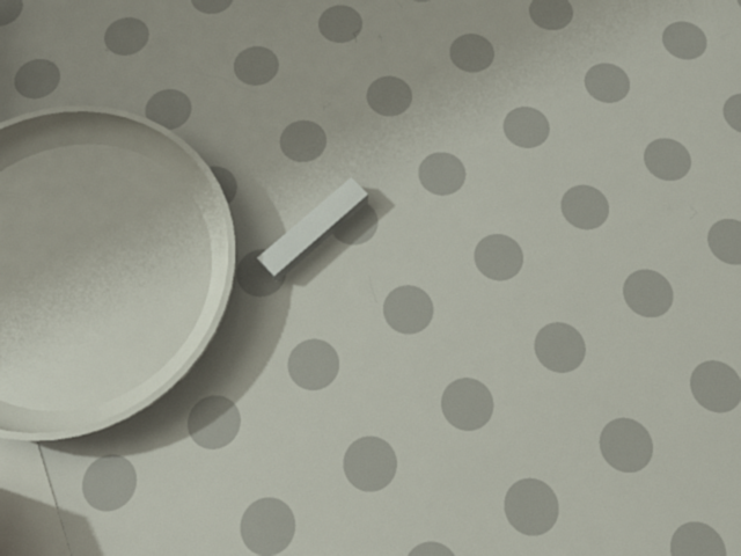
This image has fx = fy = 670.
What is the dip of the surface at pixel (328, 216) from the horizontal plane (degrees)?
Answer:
0°
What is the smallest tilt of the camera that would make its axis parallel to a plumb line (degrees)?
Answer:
17°
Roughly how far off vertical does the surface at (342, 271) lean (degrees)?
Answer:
90°
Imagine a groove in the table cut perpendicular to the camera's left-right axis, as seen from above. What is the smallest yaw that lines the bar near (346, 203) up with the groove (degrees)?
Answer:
46°
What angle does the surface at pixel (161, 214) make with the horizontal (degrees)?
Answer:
0°
